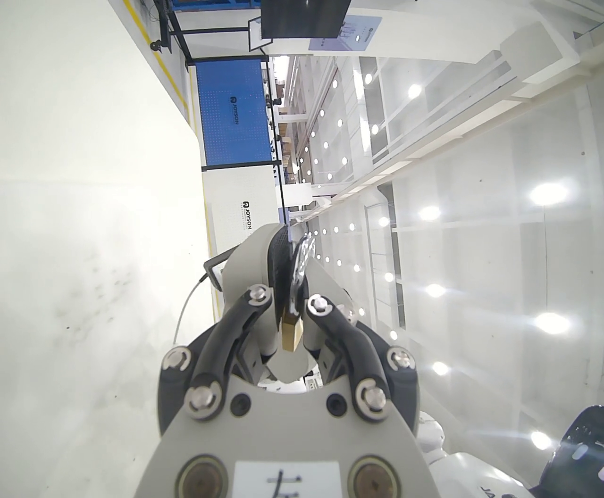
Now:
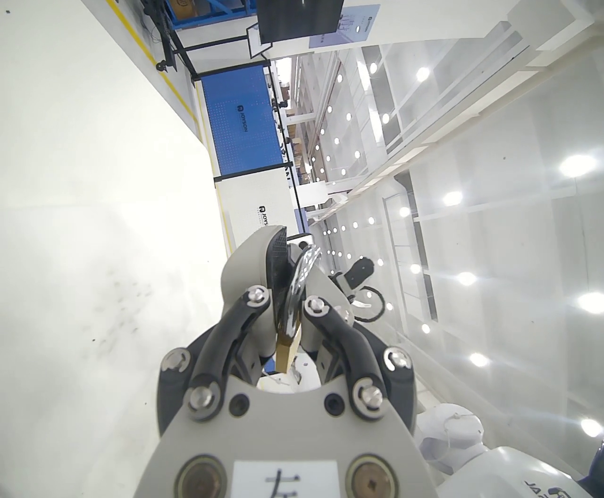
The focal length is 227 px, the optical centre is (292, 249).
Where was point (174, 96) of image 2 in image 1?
[165, 78]
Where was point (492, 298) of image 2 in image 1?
[457, 310]
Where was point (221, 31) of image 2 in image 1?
[222, 19]
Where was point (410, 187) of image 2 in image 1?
[392, 198]
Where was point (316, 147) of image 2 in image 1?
[305, 148]
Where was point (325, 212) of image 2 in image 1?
[308, 214]
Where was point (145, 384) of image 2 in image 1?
[117, 376]
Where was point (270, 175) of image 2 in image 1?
[257, 171]
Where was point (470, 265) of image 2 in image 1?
[440, 278]
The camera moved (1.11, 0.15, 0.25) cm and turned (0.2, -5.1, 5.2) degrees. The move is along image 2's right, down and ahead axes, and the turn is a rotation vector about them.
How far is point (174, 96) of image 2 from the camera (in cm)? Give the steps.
In image 1: (165, 78)
Lens distortion: too large to triangulate
Depth ≈ 220.7 cm
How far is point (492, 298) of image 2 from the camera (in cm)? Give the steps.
In image 1: (457, 310)
Lens distortion: too large to triangulate
Depth ≈ 390.0 cm
